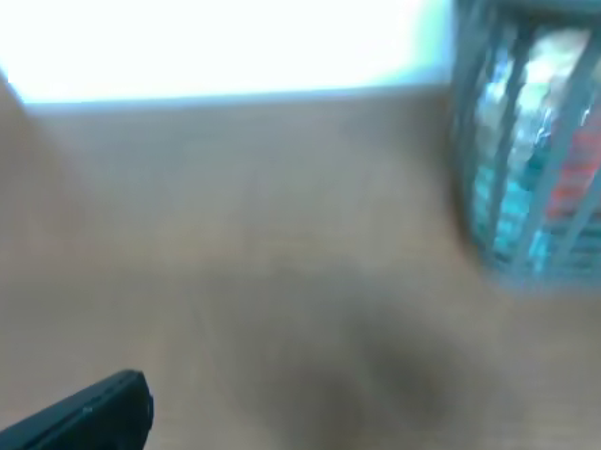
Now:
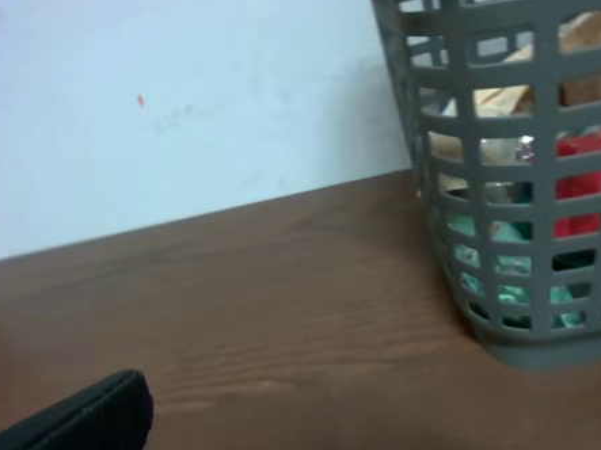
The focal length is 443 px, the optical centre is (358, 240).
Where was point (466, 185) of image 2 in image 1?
[497, 149]
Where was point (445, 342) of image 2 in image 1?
[450, 244]
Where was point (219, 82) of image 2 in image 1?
out of view
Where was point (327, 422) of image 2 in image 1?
[356, 288]
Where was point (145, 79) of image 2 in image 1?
out of view
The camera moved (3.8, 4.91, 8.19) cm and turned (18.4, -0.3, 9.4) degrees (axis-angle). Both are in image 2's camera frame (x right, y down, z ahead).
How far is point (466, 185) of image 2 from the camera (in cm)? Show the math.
Same point in image 1: (497, 149)
Lens distortion: small
Corrected for the turn = (497, 149) rotated by (-18.4, 0.3, -9.4) degrees = (492, 271)
Disparity in y = 271 - 185 = 86 px
Pixels from centre = 271 - 240 = 31 px
Depth = (focal length * move down - pixels from centre * move ahead) / disparity = (443 * 4.91 - 31 * 8.19) / 86 = (2175.13 - 253.89) / 86 = 1921.24 / 86 = 22.3 cm
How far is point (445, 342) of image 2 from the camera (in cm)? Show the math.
Same point in image 1: (450, 244)
Lens distortion: small
Corrected for the turn = (450, 244) rotated by (-18.4, 0.3, -9.4) degrees = (469, 375)
Disparity in y = 375 - 342 = 33 px
Pixels from centre = 375 - 240 = 135 px
Depth = (focal length * move down - pixels from centre * move ahead) / disparity = (443 * 4.91 - 135 * 8.19) / 33 = (2175.13 - 1105.65) / 33 = 1069.48 / 33 = 32.4 cm
